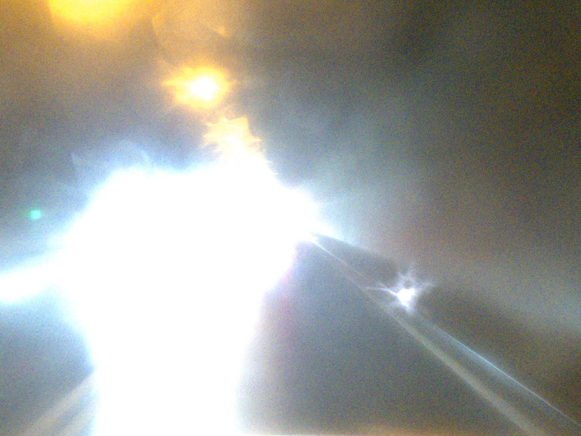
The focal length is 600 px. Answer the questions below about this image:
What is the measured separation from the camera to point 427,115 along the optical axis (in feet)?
43.7

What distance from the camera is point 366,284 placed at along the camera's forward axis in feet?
42.8

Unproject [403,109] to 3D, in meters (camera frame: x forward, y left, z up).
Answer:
(15.51, -2.93, 2.69)

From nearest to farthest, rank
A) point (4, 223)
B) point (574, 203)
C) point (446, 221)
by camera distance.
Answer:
point (574, 203), point (446, 221), point (4, 223)

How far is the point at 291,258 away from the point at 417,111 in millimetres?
17704

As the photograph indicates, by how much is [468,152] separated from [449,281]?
93.6 inches

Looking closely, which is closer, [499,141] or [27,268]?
[499,141]

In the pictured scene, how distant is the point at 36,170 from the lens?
2331 centimetres

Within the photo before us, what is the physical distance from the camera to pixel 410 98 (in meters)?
14.3

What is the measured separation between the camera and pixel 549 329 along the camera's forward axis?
7.09 metres

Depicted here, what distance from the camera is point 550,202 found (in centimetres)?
792

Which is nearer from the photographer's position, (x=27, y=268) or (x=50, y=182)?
(x=27, y=268)

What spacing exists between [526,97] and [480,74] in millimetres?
1429

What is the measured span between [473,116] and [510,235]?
8.03ft

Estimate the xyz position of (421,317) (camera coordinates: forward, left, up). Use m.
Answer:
(8.76, -1.93, -1.40)

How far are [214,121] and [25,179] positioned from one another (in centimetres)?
732

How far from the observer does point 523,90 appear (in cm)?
855

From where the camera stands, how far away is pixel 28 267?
1565 centimetres

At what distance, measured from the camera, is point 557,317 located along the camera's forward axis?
7.26 m

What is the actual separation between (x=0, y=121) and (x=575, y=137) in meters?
12.7

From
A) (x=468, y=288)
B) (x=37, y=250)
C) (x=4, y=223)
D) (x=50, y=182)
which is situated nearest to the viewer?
(x=468, y=288)

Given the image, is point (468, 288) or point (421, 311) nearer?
point (421, 311)

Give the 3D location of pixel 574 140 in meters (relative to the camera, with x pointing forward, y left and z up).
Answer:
(7.28, -3.48, 0.90)
